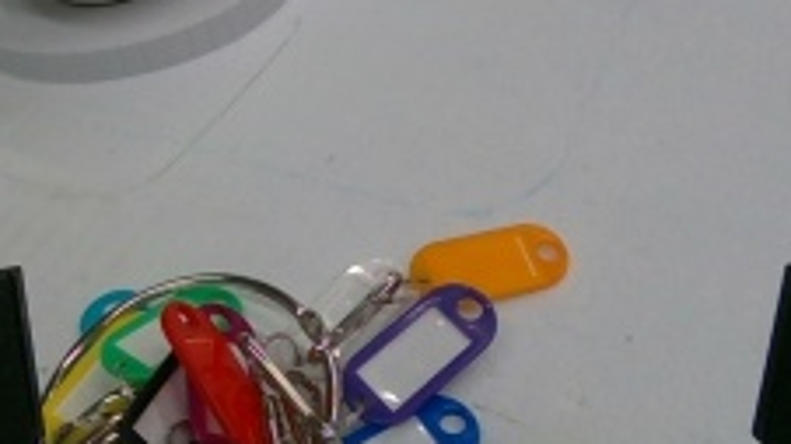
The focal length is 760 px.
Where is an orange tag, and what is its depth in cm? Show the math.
Position in the image: (509, 260)
Edges: (418, 280), (566, 249)
Apparent size = sqrt((566 - 418)^2 + (280 - 249)^2) = 151 px
Physical size ≈ 4.6 cm
Depth = focal length * physical size / apparent size = 760 * 4.6 / 151 = 23.2 cm
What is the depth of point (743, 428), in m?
0.183
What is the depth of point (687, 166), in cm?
24.5
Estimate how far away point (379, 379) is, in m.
0.195
